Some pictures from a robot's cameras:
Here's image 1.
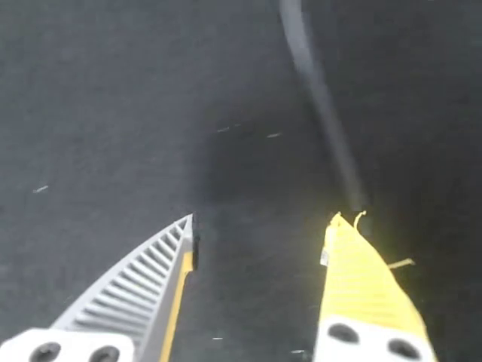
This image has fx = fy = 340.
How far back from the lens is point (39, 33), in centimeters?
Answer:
about 11.9 cm
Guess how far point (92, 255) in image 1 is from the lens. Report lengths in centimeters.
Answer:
about 14.1 cm
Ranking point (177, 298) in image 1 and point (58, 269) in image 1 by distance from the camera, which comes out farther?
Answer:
point (58, 269) in image 1
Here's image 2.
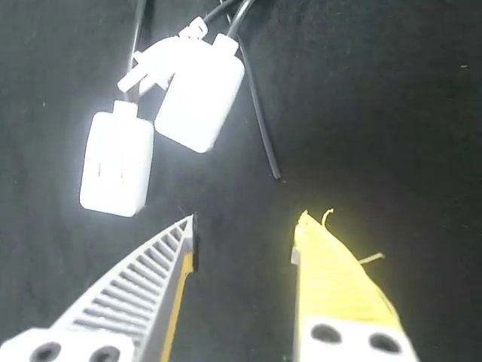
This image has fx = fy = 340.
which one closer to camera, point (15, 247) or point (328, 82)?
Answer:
point (328, 82)
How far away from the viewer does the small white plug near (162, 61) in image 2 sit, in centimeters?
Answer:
about 16.3 cm
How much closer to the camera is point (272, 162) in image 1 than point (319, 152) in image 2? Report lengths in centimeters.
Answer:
4.1 cm
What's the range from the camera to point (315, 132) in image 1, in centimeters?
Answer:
about 13.0 cm
